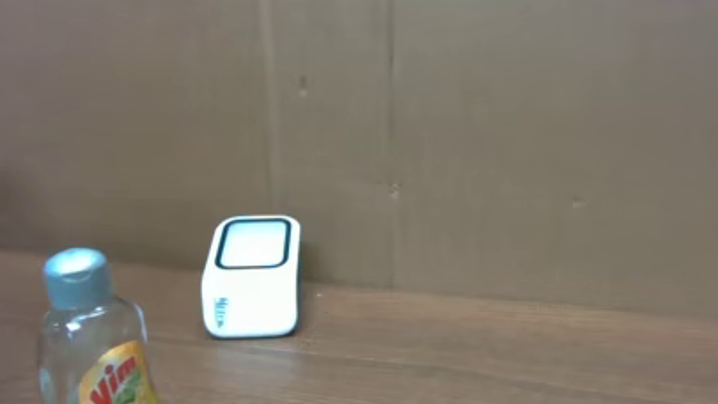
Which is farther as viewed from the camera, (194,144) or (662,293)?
(194,144)

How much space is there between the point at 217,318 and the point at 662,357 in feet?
1.359

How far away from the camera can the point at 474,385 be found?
18.38 inches

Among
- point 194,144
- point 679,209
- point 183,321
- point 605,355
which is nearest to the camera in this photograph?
point 605,355

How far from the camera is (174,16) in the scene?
2.192ft

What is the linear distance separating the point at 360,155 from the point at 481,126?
0.442ft

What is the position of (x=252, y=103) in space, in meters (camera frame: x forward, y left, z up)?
(0.663, 0.117, 0.109)

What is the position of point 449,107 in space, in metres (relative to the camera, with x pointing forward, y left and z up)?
(0.592, -0.093, 0.096)

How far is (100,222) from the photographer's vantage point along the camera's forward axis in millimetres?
787

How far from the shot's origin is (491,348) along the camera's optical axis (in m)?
0.524

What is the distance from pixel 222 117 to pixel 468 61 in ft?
0.947

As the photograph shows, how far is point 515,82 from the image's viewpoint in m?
0.565

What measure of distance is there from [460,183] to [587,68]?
167 millimetres

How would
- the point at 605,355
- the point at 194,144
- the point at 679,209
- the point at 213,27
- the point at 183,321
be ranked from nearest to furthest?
the point at 605,355 → the point at 679,209 → the point at 183,321 → the point at 213,27 → the point at 194,144

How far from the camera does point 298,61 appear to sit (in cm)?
63.3

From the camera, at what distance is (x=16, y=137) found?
2.602 ft

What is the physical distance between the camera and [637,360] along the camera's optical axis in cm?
48.9

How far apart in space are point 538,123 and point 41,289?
0.594 m

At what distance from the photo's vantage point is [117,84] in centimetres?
71.8

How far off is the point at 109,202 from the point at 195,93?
20.7cm

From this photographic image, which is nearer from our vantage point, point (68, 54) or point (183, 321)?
point (183, 321)

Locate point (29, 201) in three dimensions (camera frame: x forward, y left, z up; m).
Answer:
(0.819, 0.450, 0.000)

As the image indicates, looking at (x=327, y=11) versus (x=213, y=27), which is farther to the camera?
(x=213, y=27)
